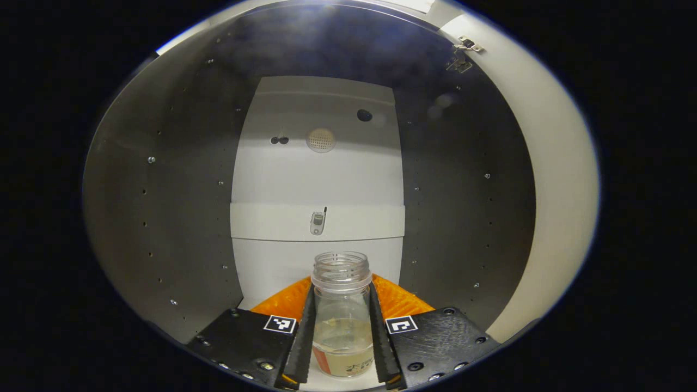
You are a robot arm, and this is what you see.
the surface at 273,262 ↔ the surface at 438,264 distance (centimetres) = 29
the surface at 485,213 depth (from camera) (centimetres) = 15
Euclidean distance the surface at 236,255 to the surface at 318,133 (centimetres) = 32
